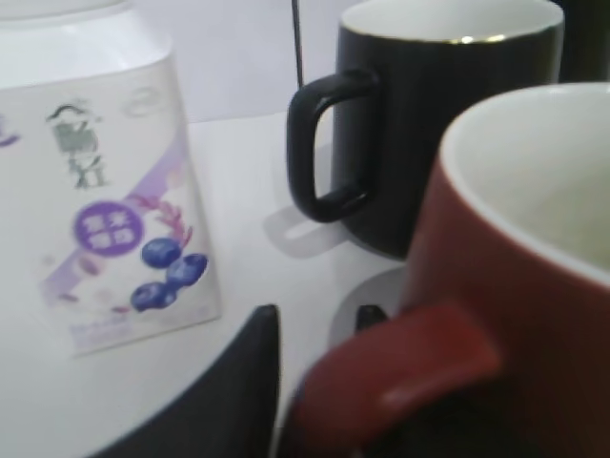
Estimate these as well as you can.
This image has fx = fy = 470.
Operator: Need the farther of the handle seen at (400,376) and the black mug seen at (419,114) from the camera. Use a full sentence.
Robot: Of the handle seen at (400,376) and the black mug seen at (419,114), the one farther from the camera is the black mug.
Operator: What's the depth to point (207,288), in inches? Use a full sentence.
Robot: Point (207,288) sits 6.4 inches from the camera.
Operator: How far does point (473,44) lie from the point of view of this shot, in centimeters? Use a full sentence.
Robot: Point (473,44) sits 14.6 centimeters from the camera.
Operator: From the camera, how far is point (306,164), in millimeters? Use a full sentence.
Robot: Point (306,164) is at a depth of 163 millimeters.
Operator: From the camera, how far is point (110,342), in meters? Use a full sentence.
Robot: The depth of point (110,342) is 0.159 meters.
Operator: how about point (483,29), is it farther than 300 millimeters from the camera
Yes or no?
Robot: no
